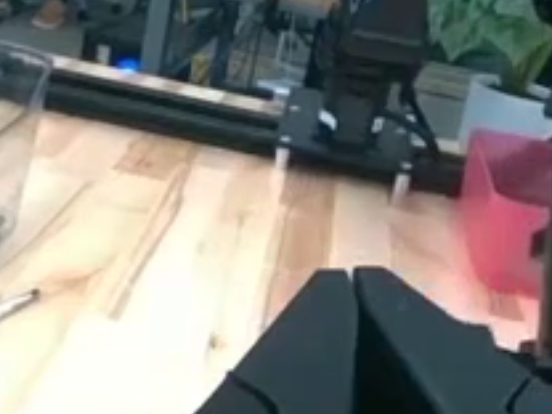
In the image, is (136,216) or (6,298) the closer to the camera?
(6,298)

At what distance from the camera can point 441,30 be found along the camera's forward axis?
0.84m

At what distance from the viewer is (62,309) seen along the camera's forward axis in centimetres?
49.6

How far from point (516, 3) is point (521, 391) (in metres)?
0.79

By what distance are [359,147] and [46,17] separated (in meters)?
3.76

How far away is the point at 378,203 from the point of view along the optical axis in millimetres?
760

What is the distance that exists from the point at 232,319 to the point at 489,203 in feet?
0.70

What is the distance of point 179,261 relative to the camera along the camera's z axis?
1.913 ft

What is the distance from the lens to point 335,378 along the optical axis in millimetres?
75

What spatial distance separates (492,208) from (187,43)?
1847 millimetres

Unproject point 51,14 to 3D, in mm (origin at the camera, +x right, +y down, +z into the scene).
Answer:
(-1116, -961, 4247)

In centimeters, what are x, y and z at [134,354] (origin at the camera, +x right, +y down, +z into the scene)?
(-7.6, 7.9, 46.8)

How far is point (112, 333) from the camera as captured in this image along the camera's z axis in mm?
485

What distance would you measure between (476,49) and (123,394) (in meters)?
0.54

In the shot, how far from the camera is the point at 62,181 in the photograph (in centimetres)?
67.8

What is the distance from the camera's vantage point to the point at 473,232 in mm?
654

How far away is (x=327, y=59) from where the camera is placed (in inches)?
30.37

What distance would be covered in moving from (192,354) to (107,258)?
0.392ft

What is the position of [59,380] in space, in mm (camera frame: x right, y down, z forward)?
(-107, 86, 432)
